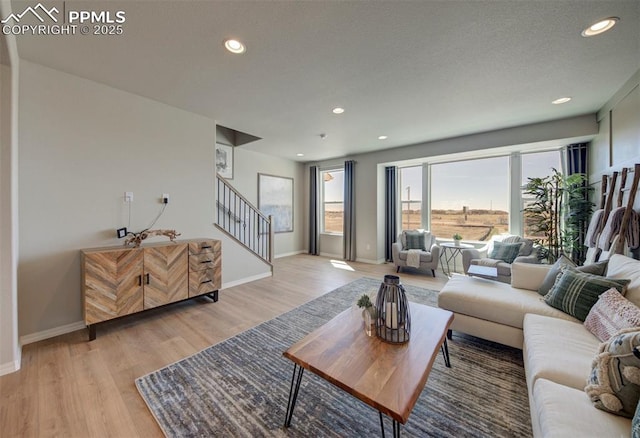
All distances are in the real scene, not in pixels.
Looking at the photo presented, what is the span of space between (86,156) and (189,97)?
4.29ft

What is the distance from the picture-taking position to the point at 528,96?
9.50 feet

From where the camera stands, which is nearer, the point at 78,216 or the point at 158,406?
the point at 158,406

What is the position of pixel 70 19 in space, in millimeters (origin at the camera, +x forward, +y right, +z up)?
(1836, -1925, 1539)

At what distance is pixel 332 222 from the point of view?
682cm

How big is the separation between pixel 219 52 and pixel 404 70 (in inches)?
69.2

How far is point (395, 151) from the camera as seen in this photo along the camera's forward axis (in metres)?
5.31

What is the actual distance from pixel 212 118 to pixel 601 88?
4.95 m

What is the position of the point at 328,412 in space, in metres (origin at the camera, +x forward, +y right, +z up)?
(1.52, 0.05, -1.23)

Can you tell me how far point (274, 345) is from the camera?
2.27 m

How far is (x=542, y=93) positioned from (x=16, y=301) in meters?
5.64

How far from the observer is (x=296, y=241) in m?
7.02

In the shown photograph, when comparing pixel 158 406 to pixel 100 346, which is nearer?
pixel 158 406

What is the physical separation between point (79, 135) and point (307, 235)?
208 inches

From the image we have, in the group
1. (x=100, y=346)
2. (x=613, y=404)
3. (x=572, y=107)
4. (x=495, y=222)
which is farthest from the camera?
(x=495, y=222)

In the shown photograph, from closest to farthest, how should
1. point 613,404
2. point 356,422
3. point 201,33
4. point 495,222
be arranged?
point 613,404, point 356,422, point 201,33, point 495,222

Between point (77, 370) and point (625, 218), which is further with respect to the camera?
point (625, 218)

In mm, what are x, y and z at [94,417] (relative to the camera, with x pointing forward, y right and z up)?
(1479, -1401, -1233)

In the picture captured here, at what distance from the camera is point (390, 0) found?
62.5 inches

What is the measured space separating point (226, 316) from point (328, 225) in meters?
4.36

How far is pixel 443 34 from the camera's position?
1885mm

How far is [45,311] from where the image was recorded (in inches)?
94.2

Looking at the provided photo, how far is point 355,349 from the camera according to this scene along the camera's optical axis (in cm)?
143
